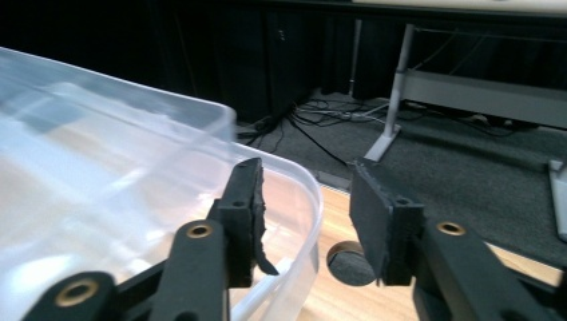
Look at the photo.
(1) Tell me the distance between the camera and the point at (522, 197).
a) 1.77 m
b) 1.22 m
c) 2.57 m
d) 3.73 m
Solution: b)
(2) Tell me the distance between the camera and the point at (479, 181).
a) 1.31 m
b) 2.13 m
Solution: a)
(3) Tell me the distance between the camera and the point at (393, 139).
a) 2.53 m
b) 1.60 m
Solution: b)
